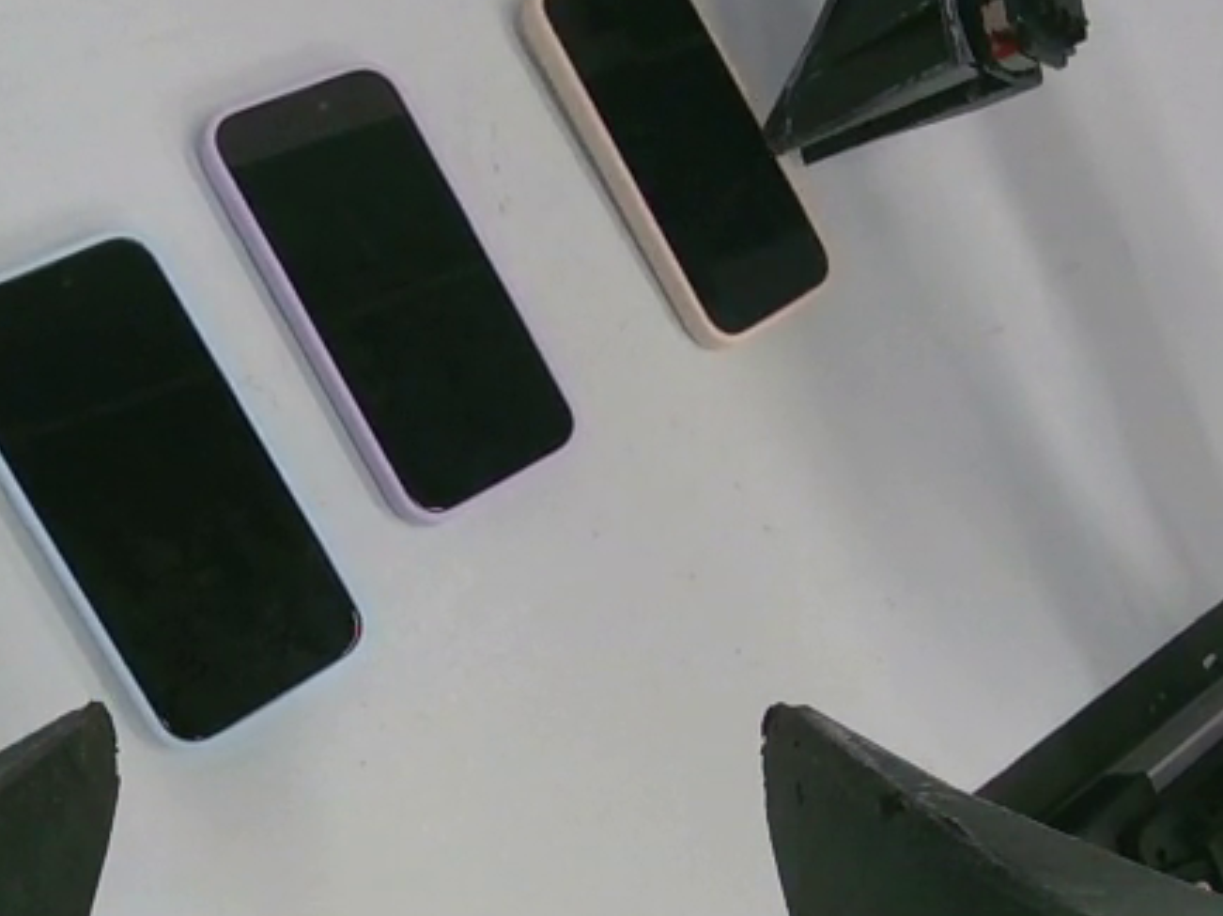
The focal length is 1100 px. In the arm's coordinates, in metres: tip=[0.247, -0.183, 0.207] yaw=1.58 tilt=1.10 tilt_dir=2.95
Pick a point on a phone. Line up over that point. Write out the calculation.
Phone: at (85, 384)
Going straight down, the gripper lands at: (206, 776)
Gap right in the image ~ -0.041 m
Gap up in the image ~ 0.113 m
Image right, in the arm's axes = (cos(yaw), sin(yaw)) = (cos(1.58), sin(1.58)) = (-0.009, 1.000)
Image up, in the arm's axes = (-sin(yaw), cos(yaw)) = (-1.000, -0.009)
Move = gap right * image right + gap up * image up = -0.041 * (-0.009, 1.000) + 0.113 * (-1.000, -0.009) = (-0.113, -0.042) m
Goal = tip + move = (0.247, -0.183) + (-0.113, -0.042) = (0.134, -0.225) m
Length of the move = sqrt((-0.113)**2 + (-0.042)**2) = 0.121 m
Lined up already (within 0.02 m)? 0.121 >= 0.02, so no
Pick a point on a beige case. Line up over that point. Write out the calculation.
Beige case: at (536, 26)
Going straight down, the gripper lands at: (206, 776)
Gap right in the image ~ 0.108 m
Gap up in the image ~ 0.272 m
Image right, in the arm's axes = (cos(yaw), sin(yaw)) = (cos(1.58), sin(1.58)) = (-0.009, 1.000)
Image up, in the arm's axes = (-sin(yaw), cos(yaw)) = (-1.000, -0.009)
Move = gap right * image right + gap up * image up = 0.108 * (-0.009, 1.000) + 0.272 * (-1.000, -0.009) = (-0.273, 0.106) m
Goal = tip + move = (0.247, -0.183) + (-0.273, 0.106) = (-0.026, -0.077) m
Length of the move = sqrt((-0.273)**2 + 0.106**2) = 0.293 m
Lined up already (within 0.02 m)? 0.293 >= 0.02, so no
